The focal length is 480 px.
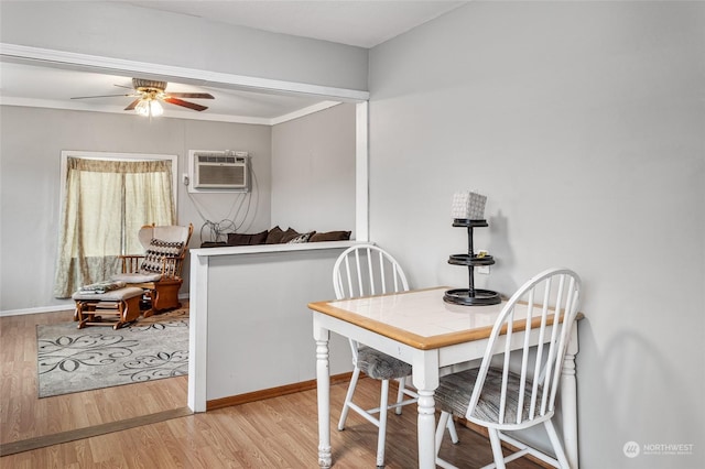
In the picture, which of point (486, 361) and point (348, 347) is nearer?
point (486, 361)

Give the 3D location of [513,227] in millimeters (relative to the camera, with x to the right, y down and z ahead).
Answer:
(847, -38, 2518)

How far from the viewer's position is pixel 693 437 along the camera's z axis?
1818 millimetres

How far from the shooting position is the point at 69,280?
232 inches

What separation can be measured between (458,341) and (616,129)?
1.15 metres

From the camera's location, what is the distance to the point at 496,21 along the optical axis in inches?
102

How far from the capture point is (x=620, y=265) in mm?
2033

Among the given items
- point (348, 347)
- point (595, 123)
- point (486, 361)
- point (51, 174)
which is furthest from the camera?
point (51, 174)

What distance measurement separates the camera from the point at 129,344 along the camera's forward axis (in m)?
4.52

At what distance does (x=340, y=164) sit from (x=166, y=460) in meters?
3.42

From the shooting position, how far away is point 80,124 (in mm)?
5910

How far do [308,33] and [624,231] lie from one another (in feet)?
7.65

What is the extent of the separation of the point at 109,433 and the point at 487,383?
2107 millimetres

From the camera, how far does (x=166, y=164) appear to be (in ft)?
21.1

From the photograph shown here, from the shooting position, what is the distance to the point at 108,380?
3.57 m

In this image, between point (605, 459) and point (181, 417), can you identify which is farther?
point (181, 417)

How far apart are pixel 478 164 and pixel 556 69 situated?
637 mm

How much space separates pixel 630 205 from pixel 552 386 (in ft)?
2.68

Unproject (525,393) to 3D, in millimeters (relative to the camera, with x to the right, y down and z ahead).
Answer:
(717, 658, 1982)

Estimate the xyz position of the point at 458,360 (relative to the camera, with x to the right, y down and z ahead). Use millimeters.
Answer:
(402, 477, 1816)

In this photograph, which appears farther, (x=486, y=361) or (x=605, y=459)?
(x=605, y=459)

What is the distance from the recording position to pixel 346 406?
2.72 metres

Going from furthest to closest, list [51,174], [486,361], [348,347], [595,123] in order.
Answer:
[51,174]
[348,347]
[595,123]
[486,361]
